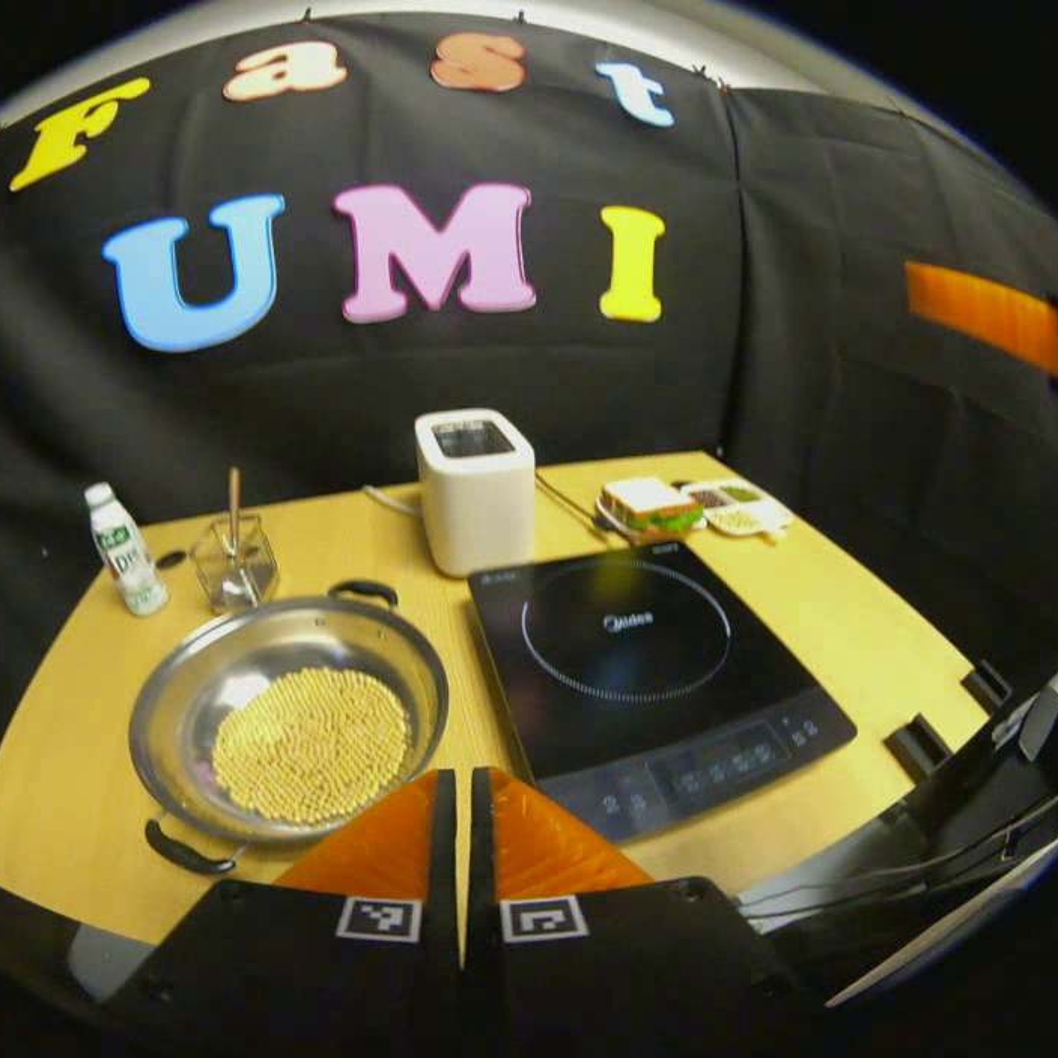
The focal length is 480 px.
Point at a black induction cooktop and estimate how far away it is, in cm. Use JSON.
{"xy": [665, 709], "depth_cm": 32.8}
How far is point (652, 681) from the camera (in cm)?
35.6
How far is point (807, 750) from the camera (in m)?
0.266
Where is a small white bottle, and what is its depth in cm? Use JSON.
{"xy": [118, 536], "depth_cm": 51.2}
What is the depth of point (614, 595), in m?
0.457
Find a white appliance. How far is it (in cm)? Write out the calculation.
Position in the image: (465, 479)
Endpoints: (422, 496), (533, 485)
Span in the image = √((533 - 422)² + (496 - 485)²) = 112 px
Physical span ≈ 12.6 cm
Distance from the camera = focal length × physical span / span in the image = 480 × 12.6 / 112 = 54.0 cm
